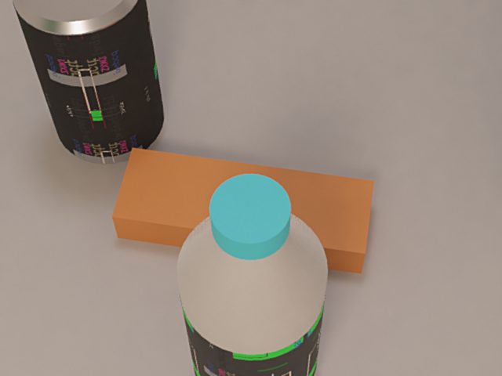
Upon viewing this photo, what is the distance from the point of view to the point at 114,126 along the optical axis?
0.505 metres

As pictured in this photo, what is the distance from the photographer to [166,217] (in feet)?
1.614

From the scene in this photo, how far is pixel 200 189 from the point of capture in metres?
0.501

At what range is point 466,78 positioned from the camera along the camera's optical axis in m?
0.570

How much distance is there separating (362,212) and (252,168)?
6.6 centimetres

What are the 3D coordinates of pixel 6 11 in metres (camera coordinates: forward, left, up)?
(0.606, 0.164, 0.119)

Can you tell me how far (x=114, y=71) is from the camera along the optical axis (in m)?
0.469

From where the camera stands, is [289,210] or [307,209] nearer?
[289,210]

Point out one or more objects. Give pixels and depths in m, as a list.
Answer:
- bottle (252, 284): 0.346 m

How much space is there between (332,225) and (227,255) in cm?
15.4

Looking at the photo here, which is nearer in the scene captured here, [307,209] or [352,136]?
[307,209]

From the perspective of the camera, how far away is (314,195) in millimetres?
498

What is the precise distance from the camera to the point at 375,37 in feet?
1.932

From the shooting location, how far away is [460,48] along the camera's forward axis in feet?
1.912

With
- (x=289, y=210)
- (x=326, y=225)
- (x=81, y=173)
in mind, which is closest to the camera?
(x=289, y=210)

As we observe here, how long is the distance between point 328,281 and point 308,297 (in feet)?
0.448

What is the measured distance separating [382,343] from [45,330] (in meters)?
0.180

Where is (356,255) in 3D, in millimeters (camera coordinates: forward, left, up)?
(482, -56, -36)
